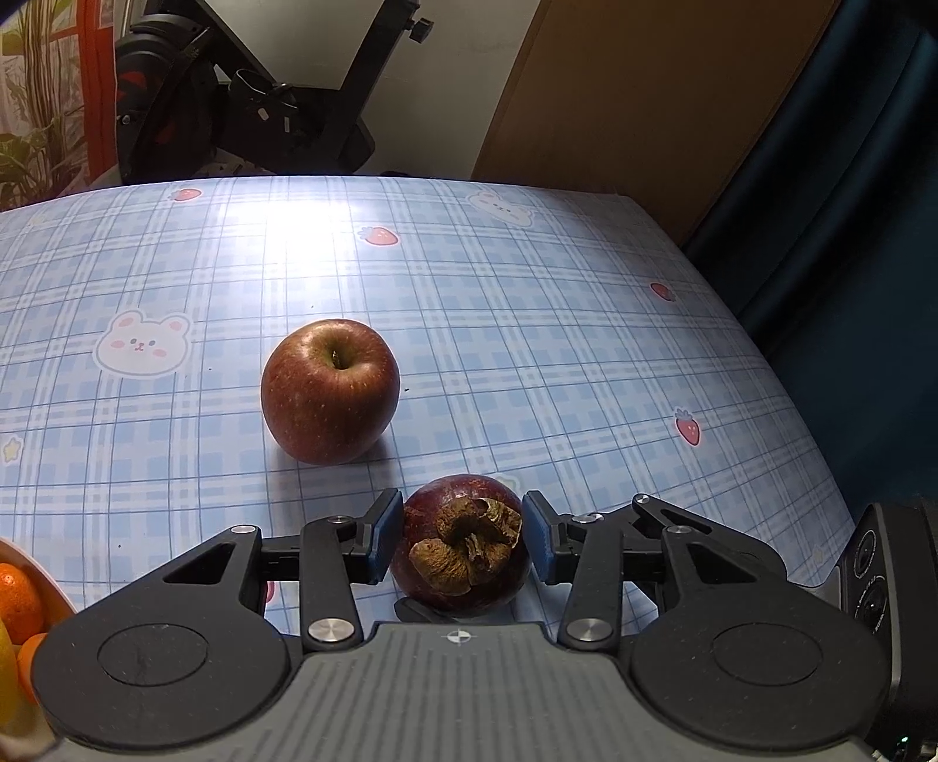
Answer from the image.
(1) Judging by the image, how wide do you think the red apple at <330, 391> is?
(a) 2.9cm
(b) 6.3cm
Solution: (b)
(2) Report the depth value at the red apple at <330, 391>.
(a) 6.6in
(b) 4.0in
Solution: (a)
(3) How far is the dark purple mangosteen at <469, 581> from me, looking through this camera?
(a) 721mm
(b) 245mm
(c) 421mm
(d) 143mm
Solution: (d)
